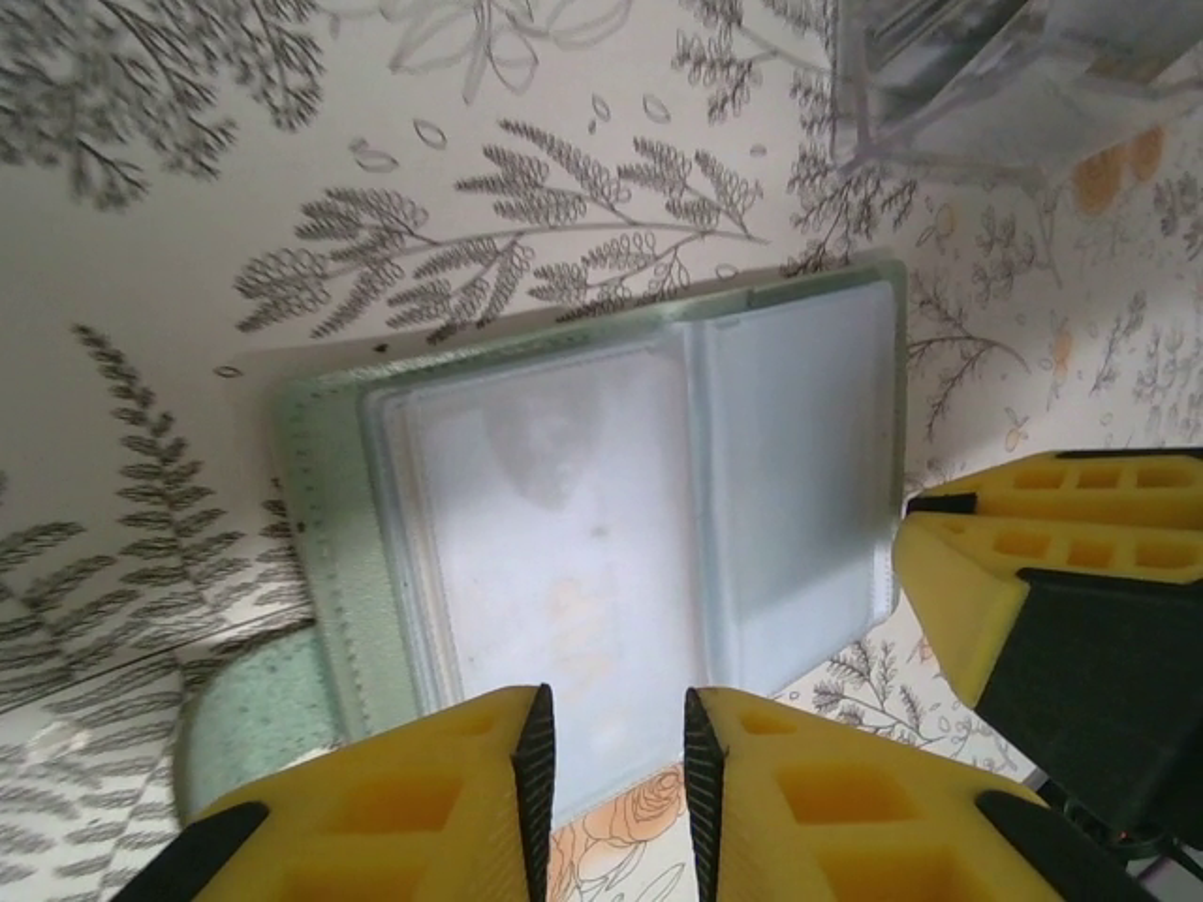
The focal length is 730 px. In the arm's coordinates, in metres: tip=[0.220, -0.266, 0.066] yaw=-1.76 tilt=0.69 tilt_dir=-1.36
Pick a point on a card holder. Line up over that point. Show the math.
Card holder: pixel (602, 510)
Where the gripper would land: (448, 596)
Gap right in the picture ~ 0.034 m
Gap up in the picture ~ 0.011 m
Picture right, in the arm's axes = (cos(yaw), sin(yaw)) = (cos(-1.76), sin(-1.76)) = (-0.188, -0.982)
Picture up, in the arm's axes = (-sin(yaw), cos(yaw)) = (0.982, -0.188)
Move = gap right * picture right + gap up * picture up = 0.034 * (-0.188, -0.982) + 0.011 * (0.982, -0.188) = (0.004, -0.035) m
Goal = tip + move = (0.220, -0.266) + (0.004, -0.035) = (0.224, -0.301) m
Length of the move = sqrt(0.004**2 + (-0.035)**2) = 0.035 m
Lined up already (within 0.02 m)? 0.035 >= 0.02, so no
